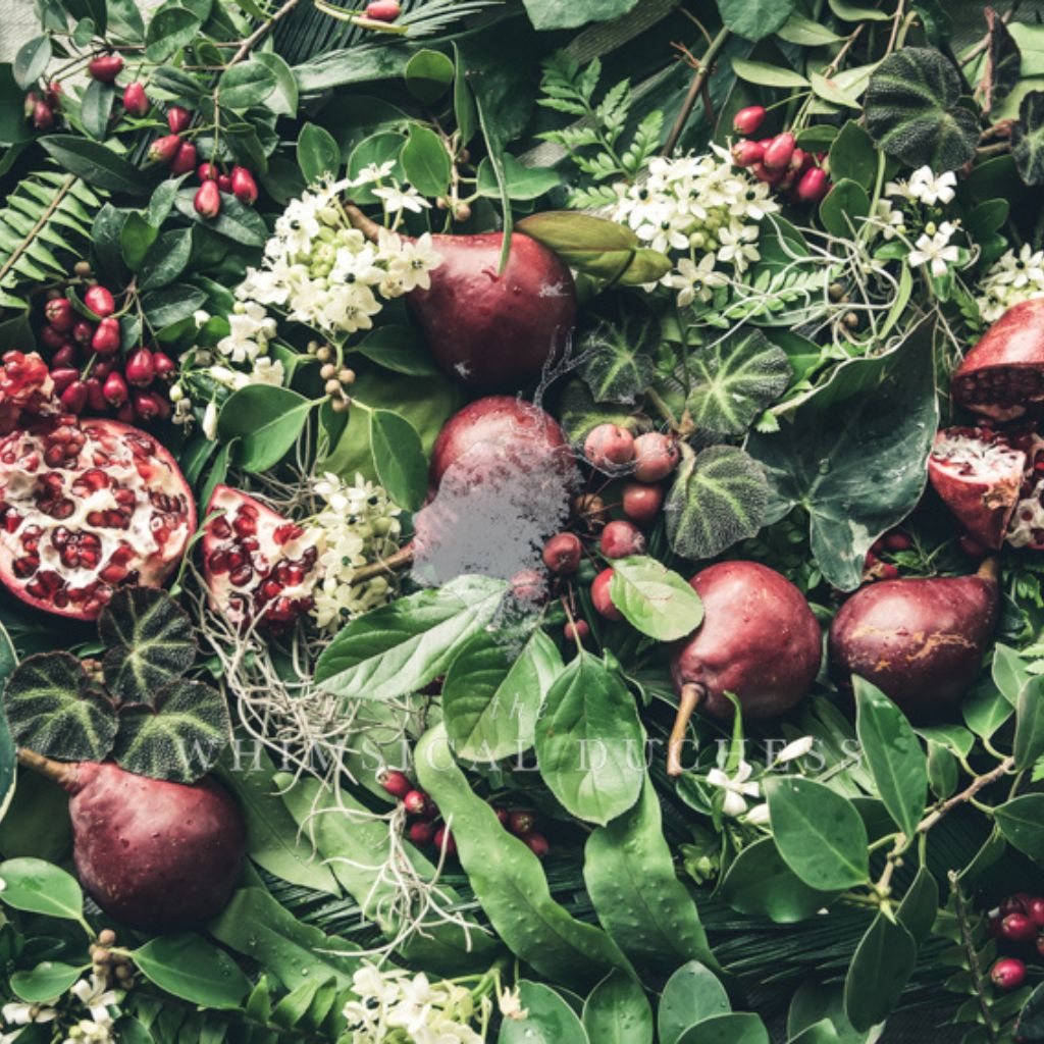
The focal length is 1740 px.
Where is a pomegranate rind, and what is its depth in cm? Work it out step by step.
Position in the image: (977, 480)
Edge pixels: (957, 428), (1001, 545)
Size in the image = √((1001 - 957)² + (545 - 428)²) = 125 px
Actual size ≈ 5.2 cm
Distance from the camera = focal length · actual size / size in the image = 1740 · 5.2 / 125 = 72.4 cm
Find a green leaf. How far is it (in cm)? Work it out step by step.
Position in the image: (407, 639)
Edge pixels: (321, 687), (506, 587)
Size in the image = √((506 - 321)² + (687 - 587)²) = 210 px
Actual size ≈ 8.7 cm
Distance from the camera = focal length · actual size / size in the image = 1740 · 8.7 / 210 = 72.1 cm
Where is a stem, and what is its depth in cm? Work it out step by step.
Position in the image: (694, 90)
Edge pixels: (664, 155), (725, 29)
Size in the image = √((725 - 664)² + (155 - 29)²) = 140 px
Actual size ≈ 6.1 cm
Distance from the camera = focal length · actual size / size in the image = 1740 · 6.1 / 140 = 75.8 cm
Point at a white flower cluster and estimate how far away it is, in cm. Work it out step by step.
Position in the image: (331, 269)
Edge pixels: (237, 295), (429, 241)
Size in the image = √((429 - 237)² + (295 - 241)²) = 199 px
Actual size ≈ 8.4 cm
Distance from the camera = focal length · actual size / size in the image = 1740 · 8.4 / 199 = 73.4 cm
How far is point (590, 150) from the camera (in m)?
0.774
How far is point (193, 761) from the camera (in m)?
0.734
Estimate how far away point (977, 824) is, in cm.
73.2
